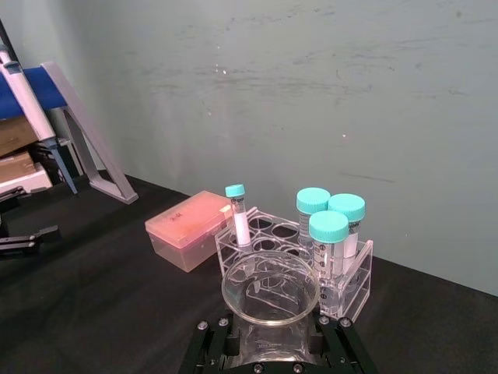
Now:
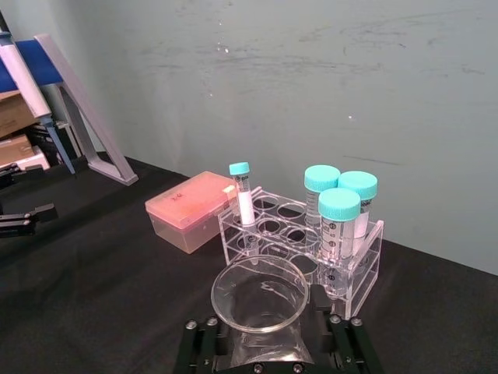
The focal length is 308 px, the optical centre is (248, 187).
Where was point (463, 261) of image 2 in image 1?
[458, 276]
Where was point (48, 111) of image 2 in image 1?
[52, 134]
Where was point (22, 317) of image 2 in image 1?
[25, 336]
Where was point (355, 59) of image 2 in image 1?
[347, 81]
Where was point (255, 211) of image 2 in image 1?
[251, 231]
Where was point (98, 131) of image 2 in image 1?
[100, 152]
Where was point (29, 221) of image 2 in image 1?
[33, 243]
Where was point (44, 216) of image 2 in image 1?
[48, 238]
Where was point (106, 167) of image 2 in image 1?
[107, 186]
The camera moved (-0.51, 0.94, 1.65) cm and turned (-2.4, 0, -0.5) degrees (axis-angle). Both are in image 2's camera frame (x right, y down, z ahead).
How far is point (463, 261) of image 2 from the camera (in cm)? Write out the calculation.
In image 1: (458, 276)
Lens distortion: small
With the camera's turn undone = (458, 276) rotated by (2.4, 0, 0.5) degrees = (455, 264)
Parallax in x = 455 - 463 = -8 px, too small to triangulate
Estimated depth ~ 61.5 cm
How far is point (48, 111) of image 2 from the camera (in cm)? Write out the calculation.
In image 1: (52, 134)
Lens distortion: small
With the camera's turn undone = (52, 134) rotated by (2.4, 0, 0.5) degrees = (51, 119)
Parallax in y = 119 - 111 = 8 px, too small to triangulate
Estimated depth ~ 48.5 cm
